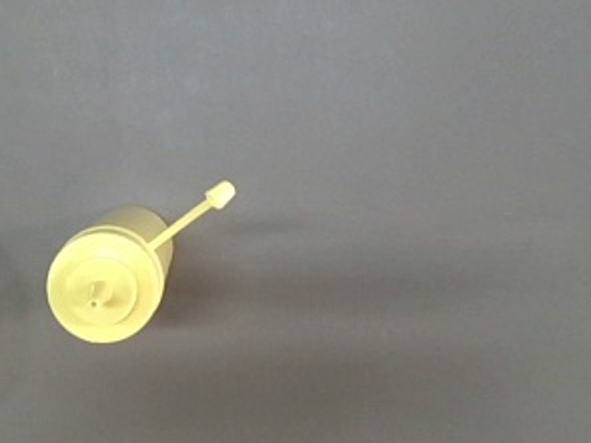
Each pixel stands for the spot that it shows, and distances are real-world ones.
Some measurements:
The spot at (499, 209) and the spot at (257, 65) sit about 8.2 inches from each other.
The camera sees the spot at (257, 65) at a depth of 22.4 inches.
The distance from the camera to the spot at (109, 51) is 22.0 inches.
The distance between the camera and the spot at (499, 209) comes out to 23.4 inches.
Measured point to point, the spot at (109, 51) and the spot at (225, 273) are 7.4 inches apart.
